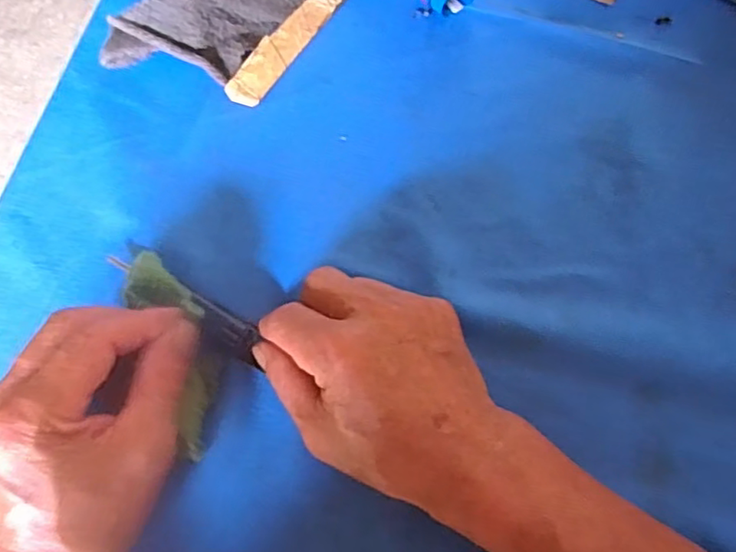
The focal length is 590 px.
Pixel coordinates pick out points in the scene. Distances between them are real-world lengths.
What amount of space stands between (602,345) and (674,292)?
0.06 metres

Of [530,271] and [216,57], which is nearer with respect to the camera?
[530,271]

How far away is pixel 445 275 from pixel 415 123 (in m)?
0.10

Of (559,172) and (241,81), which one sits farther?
(241,81)

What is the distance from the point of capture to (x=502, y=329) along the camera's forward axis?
1.082ft

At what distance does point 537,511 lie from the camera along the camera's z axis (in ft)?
0.87

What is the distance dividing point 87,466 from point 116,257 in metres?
0.13

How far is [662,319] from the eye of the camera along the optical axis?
1.052 feet

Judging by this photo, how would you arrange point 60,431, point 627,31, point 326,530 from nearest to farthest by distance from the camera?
point 60,431 < point 326,530 < point 627,31

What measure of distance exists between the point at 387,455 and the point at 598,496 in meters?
0.10

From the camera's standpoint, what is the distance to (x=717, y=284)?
1.062ft

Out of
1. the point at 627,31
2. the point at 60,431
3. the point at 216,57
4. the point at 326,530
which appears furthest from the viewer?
the point at 216,57

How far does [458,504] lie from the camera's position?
276 mm

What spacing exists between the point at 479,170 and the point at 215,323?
0.574ft

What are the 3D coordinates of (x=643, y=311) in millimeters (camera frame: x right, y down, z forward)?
(159, 21, 323)

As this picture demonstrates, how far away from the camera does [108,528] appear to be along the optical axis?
0.30m

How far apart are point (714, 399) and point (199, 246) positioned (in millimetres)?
309

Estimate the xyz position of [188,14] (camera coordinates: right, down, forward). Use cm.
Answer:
(-11.0, -16.5, 38.6)

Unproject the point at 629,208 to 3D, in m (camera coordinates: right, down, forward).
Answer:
(0.159, -0.041, 0.338)

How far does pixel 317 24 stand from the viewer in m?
0.40

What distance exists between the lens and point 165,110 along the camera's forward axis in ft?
1.31

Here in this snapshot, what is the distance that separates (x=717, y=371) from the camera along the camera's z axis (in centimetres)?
30.9

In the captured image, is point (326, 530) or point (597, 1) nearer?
point (326, 530)
